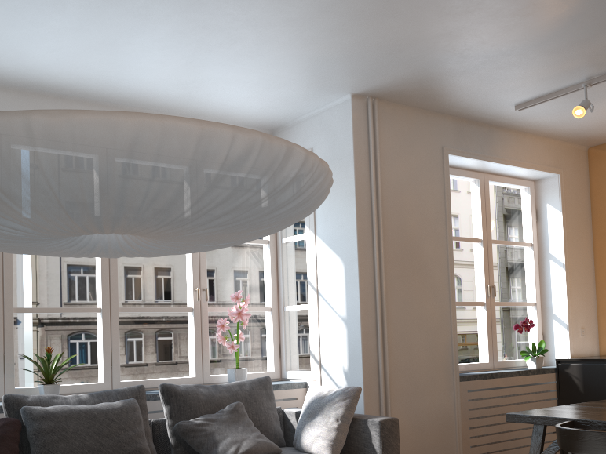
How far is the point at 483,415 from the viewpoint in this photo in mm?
5240

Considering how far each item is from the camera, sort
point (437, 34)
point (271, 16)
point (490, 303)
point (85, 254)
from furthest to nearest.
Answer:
point (490, 303), point (437, 34), point (271, 16), point (85, 254)

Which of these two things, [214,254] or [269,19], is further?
[214,254]

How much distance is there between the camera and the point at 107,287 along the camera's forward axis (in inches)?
181

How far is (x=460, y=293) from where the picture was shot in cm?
4960

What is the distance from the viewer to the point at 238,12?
3.65 m

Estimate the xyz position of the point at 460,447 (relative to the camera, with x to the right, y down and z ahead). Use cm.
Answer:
(117, 163, 503)

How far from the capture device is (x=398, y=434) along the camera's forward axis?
3.94 metres

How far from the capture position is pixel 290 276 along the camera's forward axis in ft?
106

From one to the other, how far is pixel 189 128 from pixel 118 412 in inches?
101

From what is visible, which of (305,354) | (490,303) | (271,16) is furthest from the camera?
(305,354)

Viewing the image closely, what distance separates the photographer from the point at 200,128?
165 cm

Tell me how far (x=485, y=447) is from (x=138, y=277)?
50211 mm

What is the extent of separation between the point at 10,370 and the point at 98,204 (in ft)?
9.41

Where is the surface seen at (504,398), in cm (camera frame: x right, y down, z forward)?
(158, 135, 541)

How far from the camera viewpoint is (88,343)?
51698 millimetres

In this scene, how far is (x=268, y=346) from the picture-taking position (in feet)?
109

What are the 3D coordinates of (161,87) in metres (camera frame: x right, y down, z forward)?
(-0.92, -0.90, 4.60)

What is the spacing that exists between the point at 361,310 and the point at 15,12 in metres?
2.69

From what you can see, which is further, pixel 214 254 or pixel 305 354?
pixel 214 254

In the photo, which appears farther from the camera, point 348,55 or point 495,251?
point 495,251

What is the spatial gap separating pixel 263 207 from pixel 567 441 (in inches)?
81.2

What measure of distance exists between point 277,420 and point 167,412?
2.52 ft
